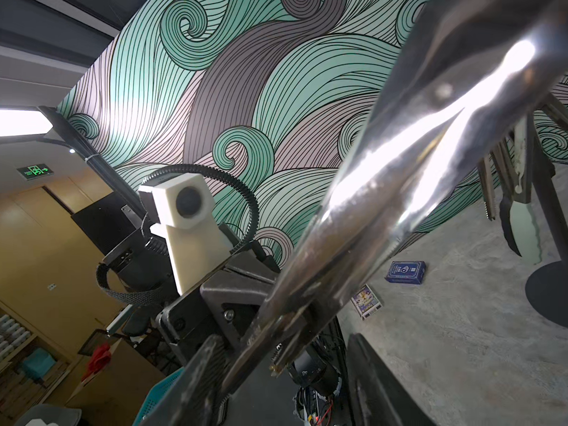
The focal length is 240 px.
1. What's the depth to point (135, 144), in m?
Roughly 0.666m from the viewpoint.
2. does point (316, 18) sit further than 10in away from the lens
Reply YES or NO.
YES
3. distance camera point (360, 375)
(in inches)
The depth is 3.3in.
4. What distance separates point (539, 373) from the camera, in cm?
About 38.0cm from the camera.
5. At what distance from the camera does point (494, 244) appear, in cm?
Approximately 58.2cm.
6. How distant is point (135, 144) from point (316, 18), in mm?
Roughly 574mm in a straight line.
